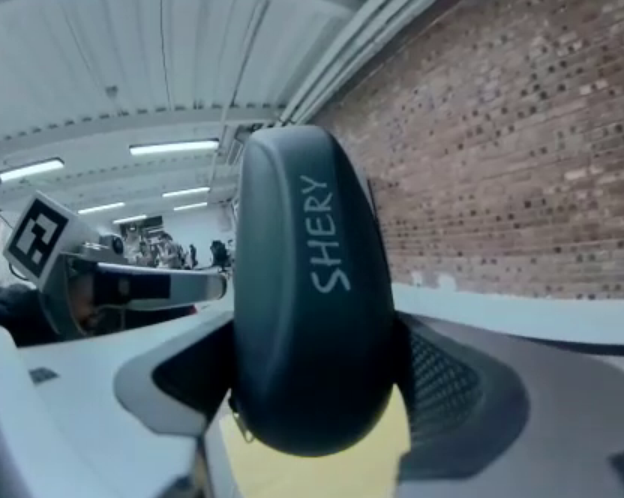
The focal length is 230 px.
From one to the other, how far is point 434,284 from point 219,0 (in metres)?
2.816

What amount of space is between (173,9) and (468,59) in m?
2.115

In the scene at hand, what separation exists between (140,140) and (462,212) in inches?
160.86

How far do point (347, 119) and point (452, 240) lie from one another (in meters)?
1.574

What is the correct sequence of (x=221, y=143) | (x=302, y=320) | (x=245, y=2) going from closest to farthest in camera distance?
(x=302, y=320), (x=245, y=2), (x=221, y=143)

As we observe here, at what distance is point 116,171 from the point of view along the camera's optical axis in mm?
3325

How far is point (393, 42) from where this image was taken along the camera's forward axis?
4.297 feet

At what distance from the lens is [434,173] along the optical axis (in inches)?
59.25

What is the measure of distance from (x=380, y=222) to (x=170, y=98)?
2.716 meters

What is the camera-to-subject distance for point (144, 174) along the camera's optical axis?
358.9cm

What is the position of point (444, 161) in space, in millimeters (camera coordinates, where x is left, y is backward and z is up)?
(-964, -1399, 600)

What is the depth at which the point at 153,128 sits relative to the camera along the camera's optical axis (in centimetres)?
213.5

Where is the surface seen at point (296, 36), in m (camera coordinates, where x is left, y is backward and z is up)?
(0.159, -1.523, 1.940)

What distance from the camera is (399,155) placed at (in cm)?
171.4

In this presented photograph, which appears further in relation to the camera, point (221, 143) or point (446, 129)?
point (221, 143)

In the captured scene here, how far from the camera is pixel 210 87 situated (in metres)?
2.015

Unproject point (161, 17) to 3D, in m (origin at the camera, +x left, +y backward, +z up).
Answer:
(1.146, -0.932, 1.618)

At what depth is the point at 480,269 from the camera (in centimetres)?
141.5

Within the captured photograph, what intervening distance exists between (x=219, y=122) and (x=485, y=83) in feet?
9.315

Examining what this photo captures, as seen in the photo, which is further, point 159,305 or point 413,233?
point 413,233

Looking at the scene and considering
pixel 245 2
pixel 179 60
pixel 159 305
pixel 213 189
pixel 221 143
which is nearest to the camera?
pixel 159 305

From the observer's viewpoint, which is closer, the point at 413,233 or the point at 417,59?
the point at 417,59

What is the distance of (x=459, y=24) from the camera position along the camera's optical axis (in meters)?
0.860
